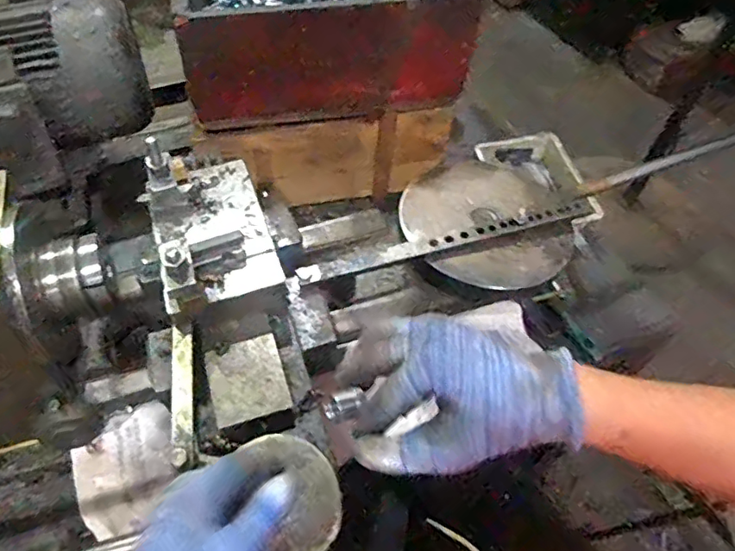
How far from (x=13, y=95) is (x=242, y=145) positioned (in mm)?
285

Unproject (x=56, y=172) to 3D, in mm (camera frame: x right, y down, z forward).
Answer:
(-392, -131, 649)

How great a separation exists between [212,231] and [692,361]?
0.602 m

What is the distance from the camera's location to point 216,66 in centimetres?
64.5

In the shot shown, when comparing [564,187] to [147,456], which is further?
[564,187]

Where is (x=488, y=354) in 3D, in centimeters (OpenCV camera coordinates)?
(6.8, 4.4, 33.9)

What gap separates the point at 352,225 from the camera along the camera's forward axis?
2.163 ft

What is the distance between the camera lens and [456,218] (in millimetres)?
647

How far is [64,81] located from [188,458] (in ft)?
1.629

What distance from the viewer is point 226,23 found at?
60.3cm

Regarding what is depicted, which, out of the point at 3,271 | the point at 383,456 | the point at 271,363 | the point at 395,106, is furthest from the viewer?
the point at 395,106

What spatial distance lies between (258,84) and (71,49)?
23.7 cm

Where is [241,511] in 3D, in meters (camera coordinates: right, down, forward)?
(-0.074, 0.135, 0.329)

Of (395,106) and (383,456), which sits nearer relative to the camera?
(383,456)

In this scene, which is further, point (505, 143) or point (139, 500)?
point (505, 143)

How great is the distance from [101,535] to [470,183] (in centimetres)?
57.3

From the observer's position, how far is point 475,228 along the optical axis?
2.068 ft

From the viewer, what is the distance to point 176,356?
19.66 inches

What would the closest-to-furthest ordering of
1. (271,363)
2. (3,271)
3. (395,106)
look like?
1. (3,271)
2. (271,363)
3. (395,106)

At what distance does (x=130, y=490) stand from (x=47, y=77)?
0.499 metres

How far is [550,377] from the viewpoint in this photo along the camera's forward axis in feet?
1.142

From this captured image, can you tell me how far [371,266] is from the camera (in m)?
0.600

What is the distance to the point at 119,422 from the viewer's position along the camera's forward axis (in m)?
0.593
